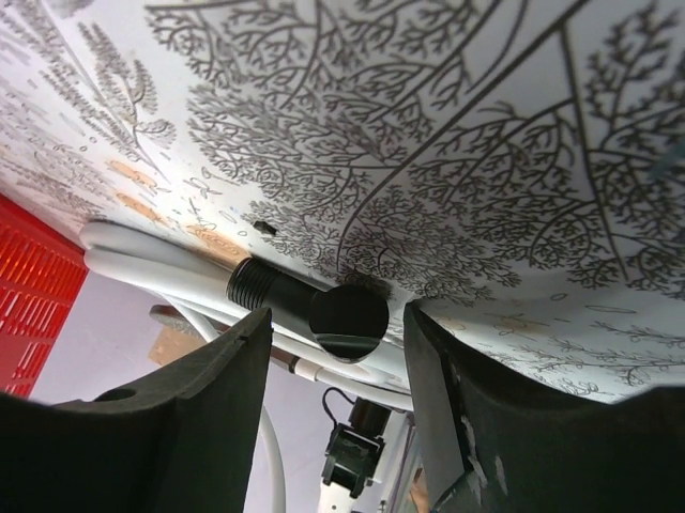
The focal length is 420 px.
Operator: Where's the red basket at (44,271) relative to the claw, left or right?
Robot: My answer: left.
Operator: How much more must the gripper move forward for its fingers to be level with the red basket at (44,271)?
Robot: Something like 19.3 centimetres.
